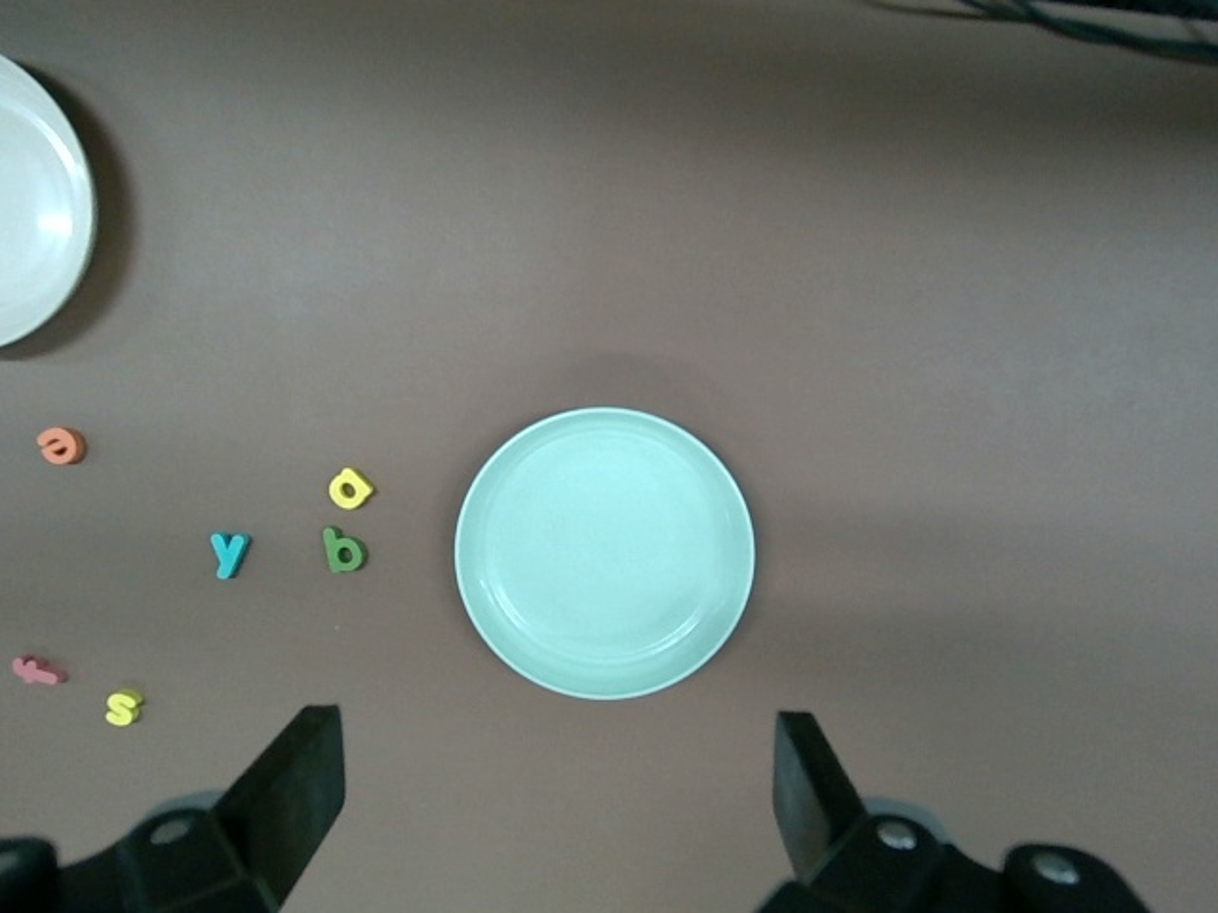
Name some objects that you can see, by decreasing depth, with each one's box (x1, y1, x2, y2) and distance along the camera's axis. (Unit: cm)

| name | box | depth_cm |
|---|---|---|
| pink toy letter | [11, 656, 67, 685] | 53.0 |
| turquoise plate | [455, 409, 756, 700] | 50.9 |
| white plate | [0, 57, 95, 346] | 48.6 |

